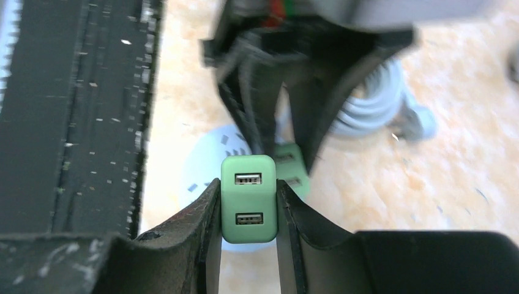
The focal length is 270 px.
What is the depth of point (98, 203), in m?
0.228
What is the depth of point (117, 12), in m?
0.258
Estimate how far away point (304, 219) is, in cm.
8.8
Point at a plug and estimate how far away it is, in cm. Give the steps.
Location: (249, 204)
Opposite edges: (247, 155), (249, 242)
Size in pixels = √((249 - 247)² + (242 - 155)²) = 87 px
Real size ≈ 3.8 cm
Depth = focal length × real size / size in pixels = 270 × 3.8 / 87 = 11.8 cm
